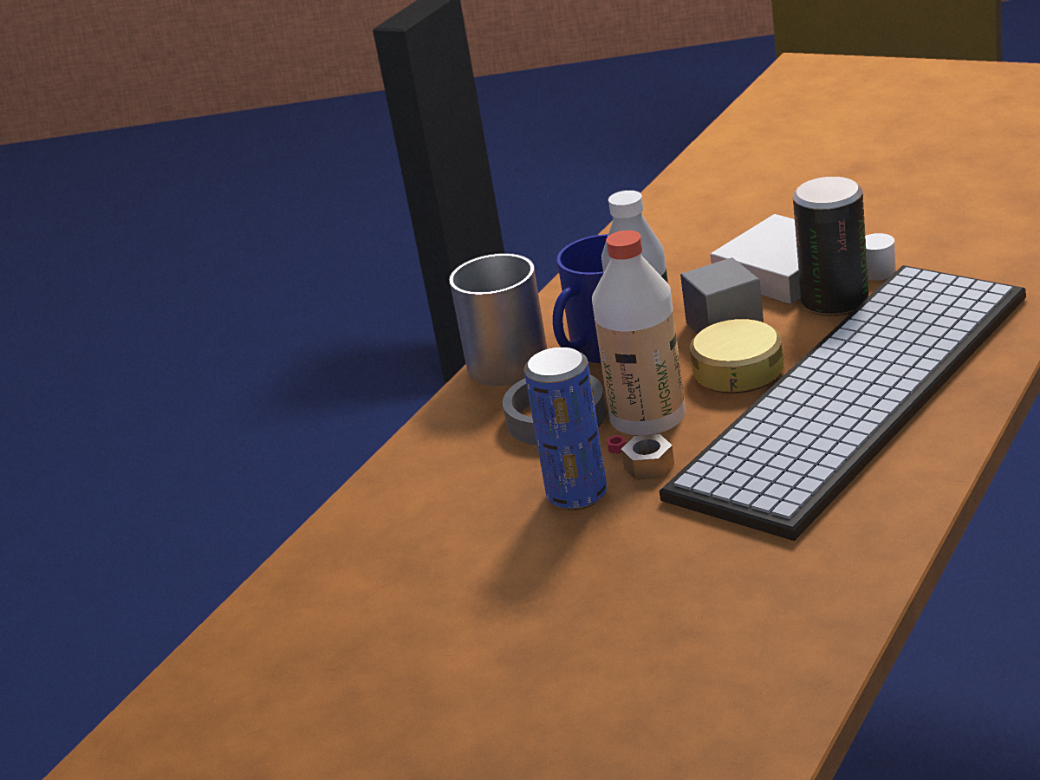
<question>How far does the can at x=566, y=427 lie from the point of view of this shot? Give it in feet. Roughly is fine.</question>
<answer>5 ft</answer>
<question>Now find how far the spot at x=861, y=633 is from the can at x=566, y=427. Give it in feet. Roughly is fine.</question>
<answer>1 ft</answer>
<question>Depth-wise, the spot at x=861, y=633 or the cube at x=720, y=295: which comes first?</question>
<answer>the spot at x=861, y=633</answer>
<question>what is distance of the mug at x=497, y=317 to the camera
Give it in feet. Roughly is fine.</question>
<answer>5 ft</answer>
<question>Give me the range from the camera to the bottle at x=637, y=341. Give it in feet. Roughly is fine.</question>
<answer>5 ft</answer>
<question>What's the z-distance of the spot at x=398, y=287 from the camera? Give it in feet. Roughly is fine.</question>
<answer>12 ft</answer>
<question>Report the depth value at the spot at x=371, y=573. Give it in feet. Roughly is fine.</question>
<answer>5 ft</answer>
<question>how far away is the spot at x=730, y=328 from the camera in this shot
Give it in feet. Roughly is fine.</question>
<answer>5 ft</answer>
